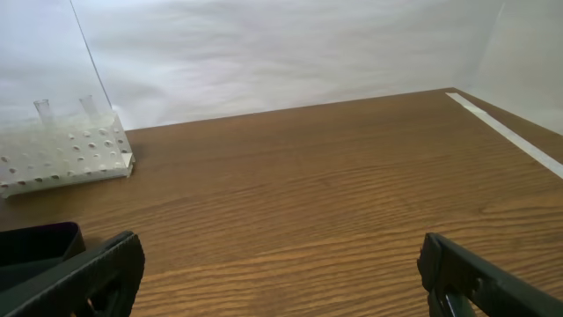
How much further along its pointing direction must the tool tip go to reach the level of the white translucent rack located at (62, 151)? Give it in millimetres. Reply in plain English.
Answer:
Still 261 mm.
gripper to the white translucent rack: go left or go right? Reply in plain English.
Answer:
Left, I think.
